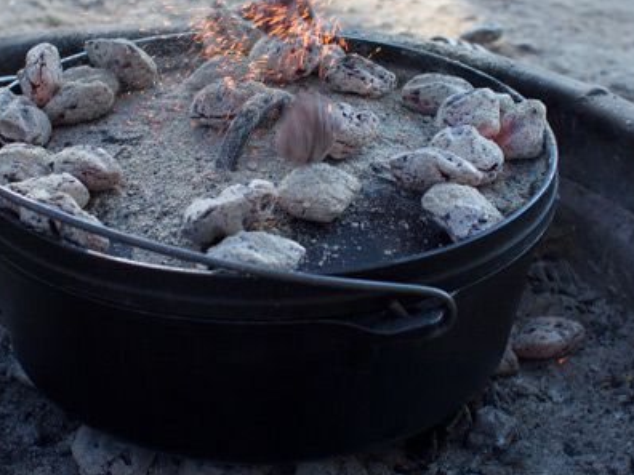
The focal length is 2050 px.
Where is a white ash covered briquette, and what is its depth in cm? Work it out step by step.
Location: (228, 213)
Opposite edges: (181, 234), (274, 191)
Size in the image = √((274 − 181)² + (234 − 191)²) = 102 px
Actual size ≈ 5.5 cm
Distance = focal length × actual size ÷ size in the image = 2050 × 5.5 ÷ 102 = 110.5 cm
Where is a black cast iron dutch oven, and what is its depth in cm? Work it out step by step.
Location: (253, 323)
Opposite edges: (4, 314), (508, 328)
Size in the image = √((508 − 4)² + (328 − 314)²) = 504 px
Actual size ≈ 27.2 cm
Distance = focal length × actual size ÷ size in the image = 2050 × 27.2 ÷ 504 = 110.6 cm
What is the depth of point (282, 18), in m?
1.255
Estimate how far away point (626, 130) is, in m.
1.333
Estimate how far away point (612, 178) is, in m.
1.353
